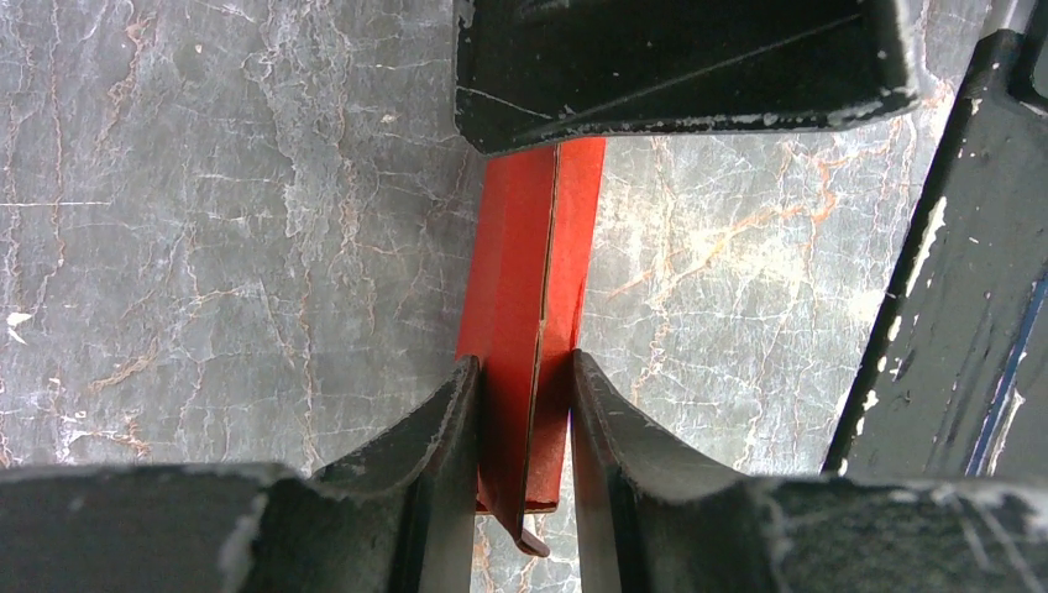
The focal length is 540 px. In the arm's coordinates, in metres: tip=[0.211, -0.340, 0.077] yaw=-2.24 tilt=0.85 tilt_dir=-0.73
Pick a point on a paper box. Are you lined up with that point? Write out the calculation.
Paper box: at (528, 284)
Where the gripper would land, going straight down: (525, 364)
Gap right in the picture ≈ 0.000 m
Gap up in the picture ≈ 0.023 m
Picture right, in the arm's axes = (cos(yaw), sin(yaw)) = (cos(-2.24), sin(-2.24)) = (-0.620, -0.784)
Picture up, in the arm's axes = (-sin(yaw), cos(yaw)) = (0.784, -0.620)
Move = gap right × picture right + gap up × picture up = 0.000 × (-0.620, -0.784) + 0.023 × (0.784, -0.620) = (0.018, -0.014) m
Target = tip + move = (0.211, -0.340) + (0.018, -0.014) = (0.229, -0.354) m
Distance to move = √(0.018² + (-0.014)²) = 0.023 m
Lined up (within 0.02 m)? 0.023 ≥ 0.02, so no
